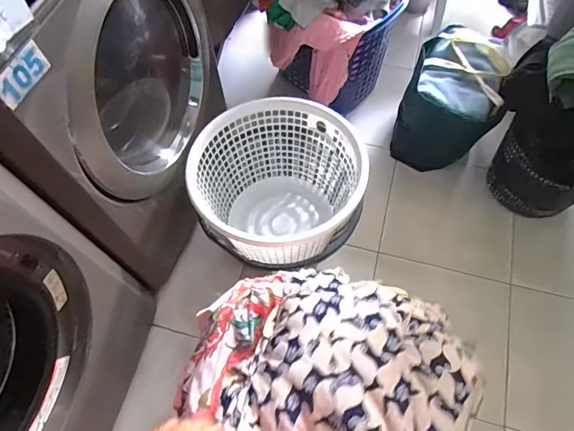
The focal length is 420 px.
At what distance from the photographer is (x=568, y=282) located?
1289mm

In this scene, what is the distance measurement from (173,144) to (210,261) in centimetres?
42.0

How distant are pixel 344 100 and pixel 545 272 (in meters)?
0.836

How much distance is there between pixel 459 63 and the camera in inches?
49.46

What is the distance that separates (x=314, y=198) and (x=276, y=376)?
76.3 cm

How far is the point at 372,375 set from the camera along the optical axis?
64.5 centimetres

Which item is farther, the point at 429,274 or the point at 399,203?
the point at 399,203

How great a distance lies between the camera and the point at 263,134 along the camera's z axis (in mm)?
1216

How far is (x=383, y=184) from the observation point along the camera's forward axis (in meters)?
1.415

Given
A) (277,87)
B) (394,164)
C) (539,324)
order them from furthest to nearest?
1. (277,87)
2. (394,164)
3. (539,324)

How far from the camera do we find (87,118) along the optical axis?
2.393ft

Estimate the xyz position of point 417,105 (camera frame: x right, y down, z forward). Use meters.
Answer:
(0.418, -0.351, 1.351)

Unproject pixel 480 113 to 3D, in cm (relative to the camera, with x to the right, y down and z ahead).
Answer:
(55.3, -29.1, 120.5)

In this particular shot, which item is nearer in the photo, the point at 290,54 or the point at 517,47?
the point at 290,54

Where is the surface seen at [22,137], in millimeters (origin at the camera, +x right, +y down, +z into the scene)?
(-403, -119, 630)

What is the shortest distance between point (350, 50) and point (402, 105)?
312 millimetres

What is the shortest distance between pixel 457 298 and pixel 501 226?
0.931 feet

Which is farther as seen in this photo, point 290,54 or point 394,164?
point 394,164

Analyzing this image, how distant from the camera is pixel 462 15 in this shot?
1.767 meters

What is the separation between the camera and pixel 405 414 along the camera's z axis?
0.628 metres

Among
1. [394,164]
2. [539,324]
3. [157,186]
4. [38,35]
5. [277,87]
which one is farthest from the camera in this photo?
[277,87]

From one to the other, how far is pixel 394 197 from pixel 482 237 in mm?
292

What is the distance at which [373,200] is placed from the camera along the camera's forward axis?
139.6cm
